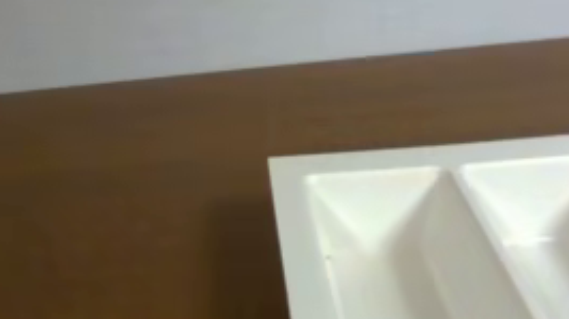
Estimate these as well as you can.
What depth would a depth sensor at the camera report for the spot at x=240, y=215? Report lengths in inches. 16.5 inches.
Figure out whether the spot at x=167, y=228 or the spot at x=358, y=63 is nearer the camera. The spot at x=167, y=228.
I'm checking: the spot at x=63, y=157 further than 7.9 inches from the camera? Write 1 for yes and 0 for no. 1
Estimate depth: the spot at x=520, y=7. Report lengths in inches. 24.4 inches.
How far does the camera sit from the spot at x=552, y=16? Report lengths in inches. 24.7 inches.
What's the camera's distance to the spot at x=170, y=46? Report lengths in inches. 23.2 inches.
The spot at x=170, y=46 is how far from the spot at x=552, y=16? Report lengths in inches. 12.7 inches.
